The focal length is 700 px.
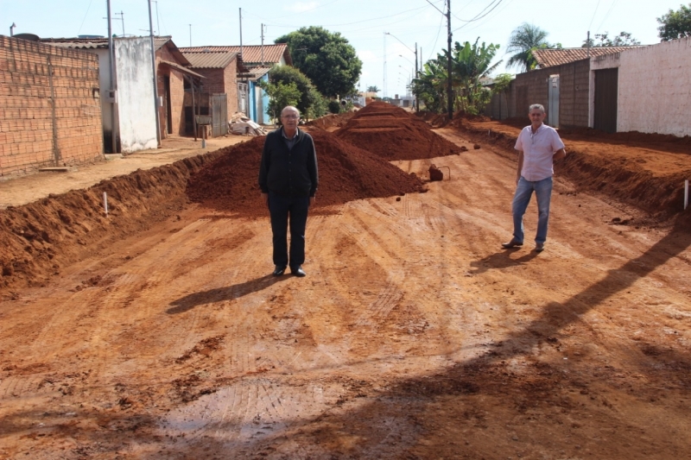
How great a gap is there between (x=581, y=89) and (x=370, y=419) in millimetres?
26220

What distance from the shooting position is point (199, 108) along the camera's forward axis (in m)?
32.1

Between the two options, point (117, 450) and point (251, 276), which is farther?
point (251, 276)

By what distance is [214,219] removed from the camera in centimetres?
1185

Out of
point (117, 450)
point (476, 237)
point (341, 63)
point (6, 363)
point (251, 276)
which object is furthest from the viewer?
point (341, 63)

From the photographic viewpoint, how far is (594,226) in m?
10.4

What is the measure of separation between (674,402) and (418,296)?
297 cm

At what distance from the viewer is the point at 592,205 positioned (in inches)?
488

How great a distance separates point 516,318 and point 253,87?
4079 centimetres

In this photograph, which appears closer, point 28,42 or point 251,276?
point 251,276

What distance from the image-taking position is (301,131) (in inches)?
304

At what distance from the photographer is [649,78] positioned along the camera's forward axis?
21.5 metres

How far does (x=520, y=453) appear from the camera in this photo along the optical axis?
142 inches

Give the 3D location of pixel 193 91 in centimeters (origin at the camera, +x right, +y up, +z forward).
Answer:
(-662, 607, 3059)

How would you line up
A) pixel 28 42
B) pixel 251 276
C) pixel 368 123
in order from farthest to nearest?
pixel 368 123, pixel 28 42, pixel 251 276

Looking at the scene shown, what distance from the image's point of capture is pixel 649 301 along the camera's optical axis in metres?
6.50

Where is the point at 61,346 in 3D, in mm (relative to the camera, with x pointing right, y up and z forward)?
(-2319, -953, 5727)

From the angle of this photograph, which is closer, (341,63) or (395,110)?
(395,110)

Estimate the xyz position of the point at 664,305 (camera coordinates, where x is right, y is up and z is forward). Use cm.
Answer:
(289, -69, 635)

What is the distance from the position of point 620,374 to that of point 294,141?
422cm

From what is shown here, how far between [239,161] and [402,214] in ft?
15.1

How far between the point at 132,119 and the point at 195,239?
1278 cm

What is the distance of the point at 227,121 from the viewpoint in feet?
111
